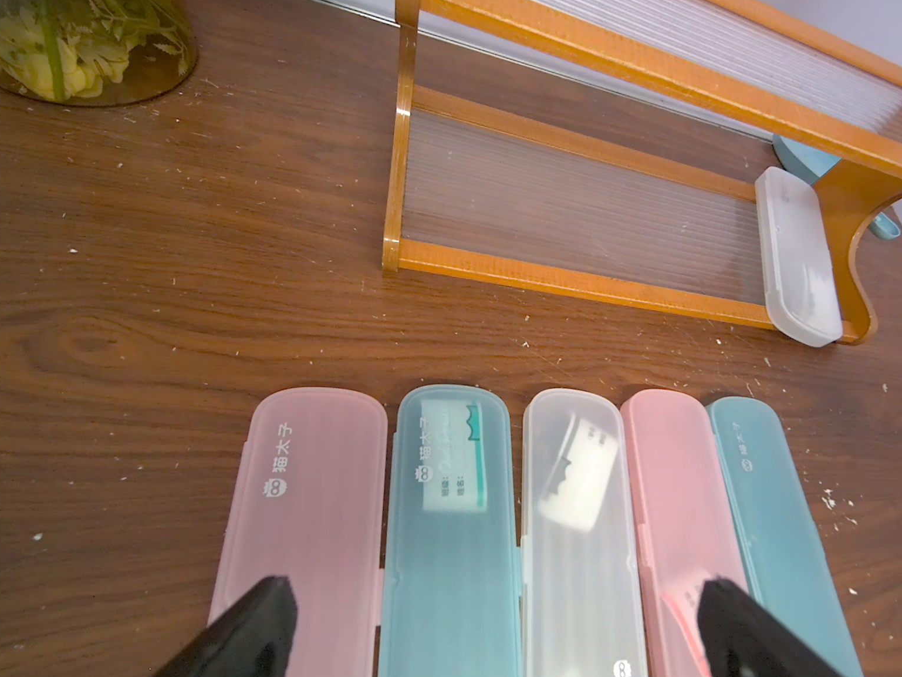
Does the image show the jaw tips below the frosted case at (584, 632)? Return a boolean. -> False.
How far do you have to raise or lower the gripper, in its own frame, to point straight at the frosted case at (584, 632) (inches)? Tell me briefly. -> Offset is 5.8 inches down.
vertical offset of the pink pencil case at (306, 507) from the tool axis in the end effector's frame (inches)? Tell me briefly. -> It's 2.9 inches down in the gripper's frame.
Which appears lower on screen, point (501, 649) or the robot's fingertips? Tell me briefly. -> In the 2D image, point (501, 649) appears lower than the robot's fingertips.
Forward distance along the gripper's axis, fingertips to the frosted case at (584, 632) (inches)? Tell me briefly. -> Still 3.0 inches.
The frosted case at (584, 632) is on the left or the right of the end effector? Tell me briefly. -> Right!
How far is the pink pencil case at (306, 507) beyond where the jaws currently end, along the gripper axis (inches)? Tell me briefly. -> Approximately 3.7 inches.
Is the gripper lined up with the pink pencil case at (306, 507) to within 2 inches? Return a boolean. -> False
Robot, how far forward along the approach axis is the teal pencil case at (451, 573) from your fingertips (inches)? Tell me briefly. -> 3.4 inches.
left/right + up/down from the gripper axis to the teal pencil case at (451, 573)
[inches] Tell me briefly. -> It's 1.3 inches left and 4.3 inches down.
